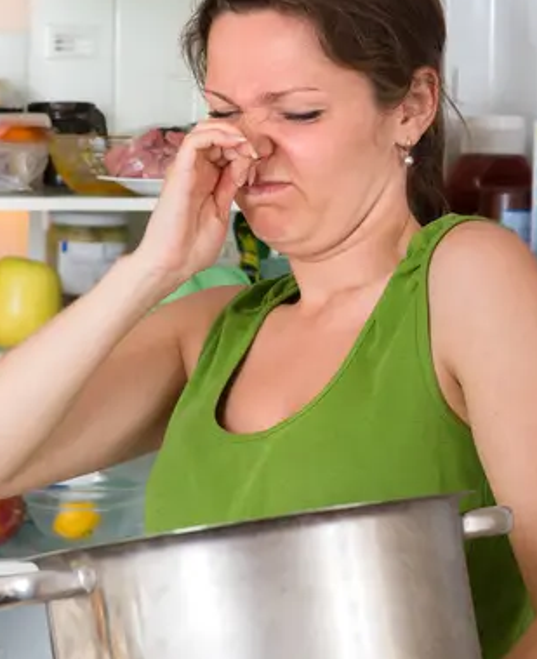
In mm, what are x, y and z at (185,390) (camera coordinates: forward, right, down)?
(1182, -55, 40)

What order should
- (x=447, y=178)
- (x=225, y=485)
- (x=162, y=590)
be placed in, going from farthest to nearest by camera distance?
(x=447, y=178)
(x=225, y=485)
(x=162, y=590)

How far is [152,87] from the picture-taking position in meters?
2.56

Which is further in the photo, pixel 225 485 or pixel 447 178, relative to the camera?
pixel 447 178

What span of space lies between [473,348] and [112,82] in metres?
1.64

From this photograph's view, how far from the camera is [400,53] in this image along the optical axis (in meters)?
1.10

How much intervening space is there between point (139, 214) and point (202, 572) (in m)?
1.77

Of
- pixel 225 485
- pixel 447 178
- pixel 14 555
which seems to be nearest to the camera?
pixel 225 485

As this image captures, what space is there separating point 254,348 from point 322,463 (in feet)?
0.54

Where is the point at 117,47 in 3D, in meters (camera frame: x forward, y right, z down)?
(2.54, -0.21, -0.40)

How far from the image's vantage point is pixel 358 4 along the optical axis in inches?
42.5

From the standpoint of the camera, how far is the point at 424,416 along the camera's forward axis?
3.35 ft

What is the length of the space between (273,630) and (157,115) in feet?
5.96

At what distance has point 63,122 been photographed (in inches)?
93.9

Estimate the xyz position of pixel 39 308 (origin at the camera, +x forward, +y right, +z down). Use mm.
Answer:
(2259, -288, -26)

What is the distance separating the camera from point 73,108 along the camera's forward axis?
7.85ft

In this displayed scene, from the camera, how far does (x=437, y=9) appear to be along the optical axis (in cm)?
114

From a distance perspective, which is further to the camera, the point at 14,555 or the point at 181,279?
the point at 14,555

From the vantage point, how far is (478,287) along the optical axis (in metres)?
0.99

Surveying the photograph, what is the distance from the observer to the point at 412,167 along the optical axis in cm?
118

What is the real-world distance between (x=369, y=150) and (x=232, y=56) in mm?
101

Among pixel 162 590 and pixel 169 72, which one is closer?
pixel 162 590

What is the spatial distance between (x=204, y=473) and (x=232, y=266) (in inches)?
46.8
